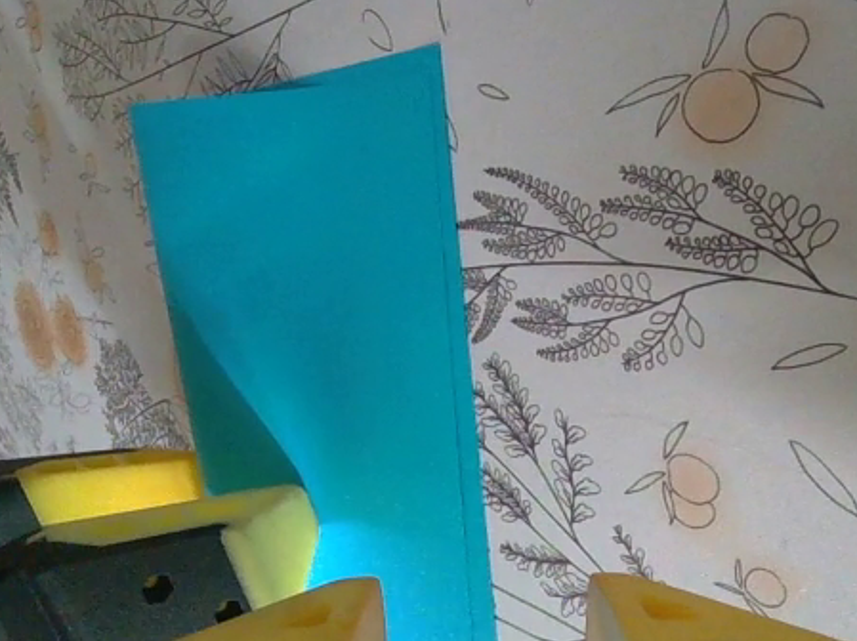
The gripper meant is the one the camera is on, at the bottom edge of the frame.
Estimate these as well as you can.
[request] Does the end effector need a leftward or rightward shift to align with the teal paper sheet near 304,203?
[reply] Left for the teal paper sheet near 304,203.
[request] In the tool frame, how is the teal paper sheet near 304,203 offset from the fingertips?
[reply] Go 4.0 centimeters to the left, 2.5 centimeters up and 10.0 centimeters forward.
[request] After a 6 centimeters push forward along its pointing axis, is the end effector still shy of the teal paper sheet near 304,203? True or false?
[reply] true
